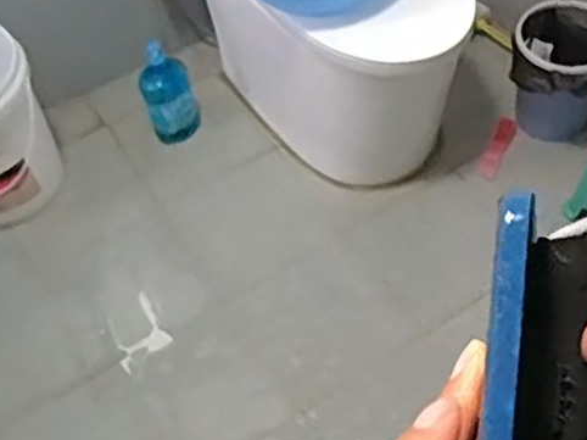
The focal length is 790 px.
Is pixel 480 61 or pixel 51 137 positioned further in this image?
pixel 480 61

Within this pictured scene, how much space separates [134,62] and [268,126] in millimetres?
325

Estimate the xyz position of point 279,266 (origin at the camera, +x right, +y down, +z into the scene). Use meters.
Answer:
(-0.028, 0.092, 1.579)

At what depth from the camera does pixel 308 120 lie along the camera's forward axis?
156.3cm

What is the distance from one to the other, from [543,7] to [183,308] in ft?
3.067

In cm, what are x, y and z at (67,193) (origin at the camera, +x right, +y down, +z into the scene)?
(-45.2, -5.3, 162.0)

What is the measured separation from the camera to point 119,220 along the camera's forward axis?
1.612m

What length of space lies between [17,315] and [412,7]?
35.56 inches

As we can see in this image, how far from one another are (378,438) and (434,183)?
21.42 inches

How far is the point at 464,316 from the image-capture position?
1.285 metres

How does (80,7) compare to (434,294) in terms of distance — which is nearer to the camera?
(434,294)

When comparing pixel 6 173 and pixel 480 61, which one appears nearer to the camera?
pixel 6 173

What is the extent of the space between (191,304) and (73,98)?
1.736 ft

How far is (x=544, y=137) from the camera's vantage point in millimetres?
1662

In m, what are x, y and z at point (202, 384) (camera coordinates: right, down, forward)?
(-0.156, 0.283, 1.365)

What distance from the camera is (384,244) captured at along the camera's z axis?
1.538m

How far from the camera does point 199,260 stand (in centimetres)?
158.1

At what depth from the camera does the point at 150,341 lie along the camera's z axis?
58.06 inches

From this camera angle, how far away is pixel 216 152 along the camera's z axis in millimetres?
1679

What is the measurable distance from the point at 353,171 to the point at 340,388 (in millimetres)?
467

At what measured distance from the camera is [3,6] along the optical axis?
5.217 ft
